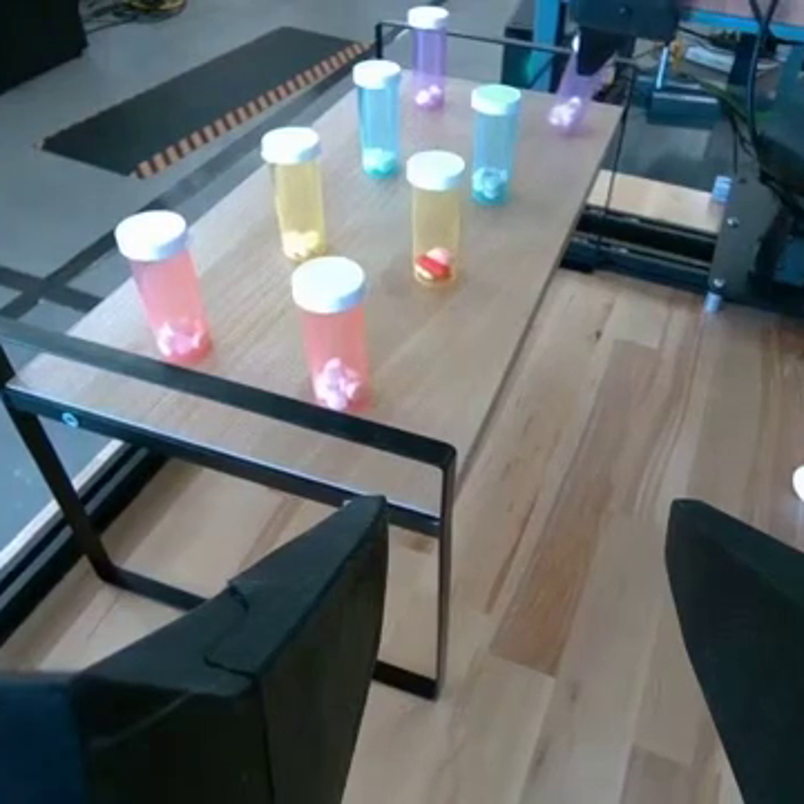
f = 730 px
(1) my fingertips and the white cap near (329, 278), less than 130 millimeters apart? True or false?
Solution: False
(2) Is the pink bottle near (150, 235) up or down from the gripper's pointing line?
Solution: In the gripper's own frame, the vertical direction toward the pink bottle near (150, 235) is up.
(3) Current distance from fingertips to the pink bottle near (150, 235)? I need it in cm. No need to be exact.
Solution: Measured from the fingertips, the pink bottle near (150, 235) is 23 centimeters away.
